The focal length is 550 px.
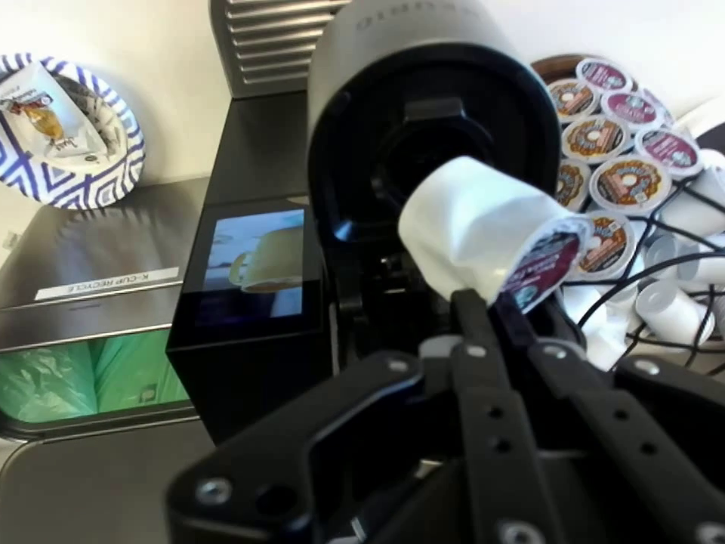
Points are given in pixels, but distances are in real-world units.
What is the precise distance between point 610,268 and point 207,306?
252mm

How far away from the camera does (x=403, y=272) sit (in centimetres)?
29.4

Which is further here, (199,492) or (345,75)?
(345,75)

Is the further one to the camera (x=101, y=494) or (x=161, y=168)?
(x=161, y=168)

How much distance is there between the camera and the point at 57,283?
487 mm

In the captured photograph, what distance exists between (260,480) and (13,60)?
0.51 meters

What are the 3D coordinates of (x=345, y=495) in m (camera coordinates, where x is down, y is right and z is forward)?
(0.043, -0.003, 0.108)

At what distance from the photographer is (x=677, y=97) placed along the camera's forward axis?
564mm

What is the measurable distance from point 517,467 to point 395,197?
196 mm

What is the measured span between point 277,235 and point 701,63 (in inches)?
18.76

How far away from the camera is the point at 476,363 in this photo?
0.12 meters

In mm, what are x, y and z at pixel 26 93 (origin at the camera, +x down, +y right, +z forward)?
(-151, -284, 479)

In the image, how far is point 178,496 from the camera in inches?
3.31

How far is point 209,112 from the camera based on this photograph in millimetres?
546

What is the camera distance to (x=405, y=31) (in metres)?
0.23

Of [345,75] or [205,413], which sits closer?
[345,75]

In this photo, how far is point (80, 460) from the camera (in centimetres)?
49.6
